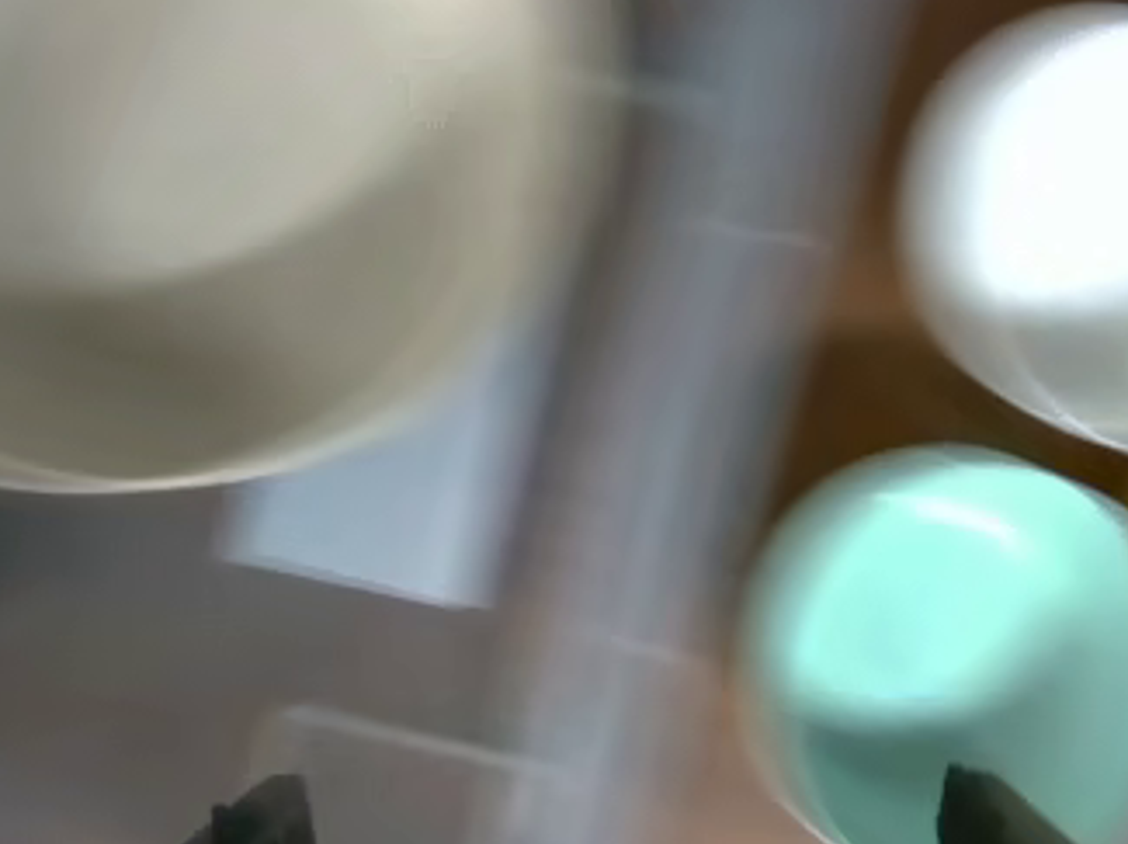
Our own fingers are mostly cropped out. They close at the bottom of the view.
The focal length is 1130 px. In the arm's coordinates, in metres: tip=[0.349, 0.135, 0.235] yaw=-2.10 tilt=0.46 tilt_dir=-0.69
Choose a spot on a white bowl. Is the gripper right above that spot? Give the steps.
White bowl: at (137, 126)
Going straight down, the gripper lands at: (542, 556)
Error right in the image ≈ -0.112 m
Error up in the image ≈ 0.119 m
Image right, in the arm's axes = (cos(yaw), sin(yaw)) = (cos(-2.10), sin(-2.10)) = (-0.505, -0.863)
Image up, in the arm's axes = (-sin(yaw), cos(yaw)) = (0.863, -0.505)
Move = error right × image right + error up × image up = -0.112 × (-0.505, -0.863) + 0.119 × (0.863, -0.505) = (0.159, 0.037) m
New position = tip + move = (0.349, 0.135) + (0.159, 0.037) = (0.508, 0.172) m
Length of the move = √(0.159² + 0.037²) = 0.163 m
Lined up (within 0.02 m)? 0.163 ≥ 0.02, so no
